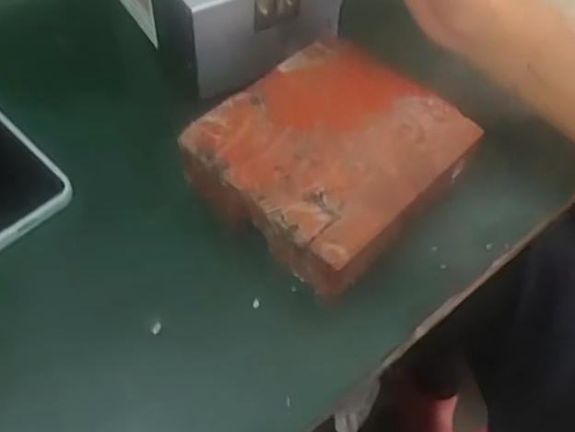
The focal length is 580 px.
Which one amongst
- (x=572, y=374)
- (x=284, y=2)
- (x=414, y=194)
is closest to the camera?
(x=414, y=194)

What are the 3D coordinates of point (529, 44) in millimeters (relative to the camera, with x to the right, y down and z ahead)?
(155, -110, 374)

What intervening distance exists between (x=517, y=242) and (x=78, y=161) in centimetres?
28.3

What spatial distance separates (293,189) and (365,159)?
49 mm

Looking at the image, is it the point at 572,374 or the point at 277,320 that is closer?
the point at 277,320

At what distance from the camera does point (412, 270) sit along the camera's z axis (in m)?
0.350

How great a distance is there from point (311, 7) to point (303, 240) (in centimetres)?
18.4

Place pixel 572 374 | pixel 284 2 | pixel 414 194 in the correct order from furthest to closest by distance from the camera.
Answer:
1. pixel 572 374
2. pixel 284 2
3. pixel 414 194

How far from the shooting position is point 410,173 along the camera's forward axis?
0.339 metres

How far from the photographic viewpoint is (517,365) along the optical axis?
1.580 feet

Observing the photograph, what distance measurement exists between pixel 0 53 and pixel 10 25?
2.2 centimetres

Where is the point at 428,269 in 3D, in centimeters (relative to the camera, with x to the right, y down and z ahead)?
(8.5, 3.2, 35.3)

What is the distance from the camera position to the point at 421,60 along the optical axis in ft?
1.309

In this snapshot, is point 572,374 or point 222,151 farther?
point 572,374

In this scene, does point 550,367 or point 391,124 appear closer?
point 391,124

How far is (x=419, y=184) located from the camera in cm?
33.4

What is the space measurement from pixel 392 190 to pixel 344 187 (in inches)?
1.07

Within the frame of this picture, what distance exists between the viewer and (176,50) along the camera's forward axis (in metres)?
0.389

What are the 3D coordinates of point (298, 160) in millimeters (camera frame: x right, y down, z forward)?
(6, -32, 338)

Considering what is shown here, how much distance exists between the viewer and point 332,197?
0.325 metres

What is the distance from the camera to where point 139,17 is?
43.0cm

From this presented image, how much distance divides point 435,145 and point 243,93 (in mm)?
122

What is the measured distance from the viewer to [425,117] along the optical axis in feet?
1.199
